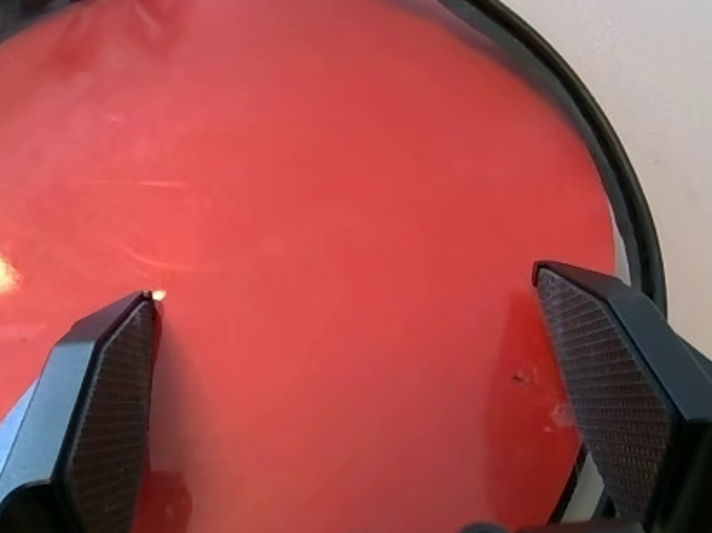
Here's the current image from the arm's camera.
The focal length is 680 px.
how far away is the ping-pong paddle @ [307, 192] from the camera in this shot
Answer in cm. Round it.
The ping-pong paddle @ [307, 192] sits 13 centimetres from the camera.
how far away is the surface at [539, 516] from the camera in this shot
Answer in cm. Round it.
The surface at [539, 516] sits 12 centimetres from the camera.
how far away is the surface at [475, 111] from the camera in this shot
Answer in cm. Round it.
The surface at [475, 111] sits 15 centimetres from the camera.
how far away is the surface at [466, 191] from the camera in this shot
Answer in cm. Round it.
The surface at [466, 191] sits 14 centimetres from the camera.
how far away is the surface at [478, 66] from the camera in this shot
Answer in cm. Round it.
The surface at [478, 66] sits 15 centimetres from the camera.
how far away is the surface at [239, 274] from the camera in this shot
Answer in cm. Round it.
The surface at [239, 274] sits 13 centimetres from the camera.
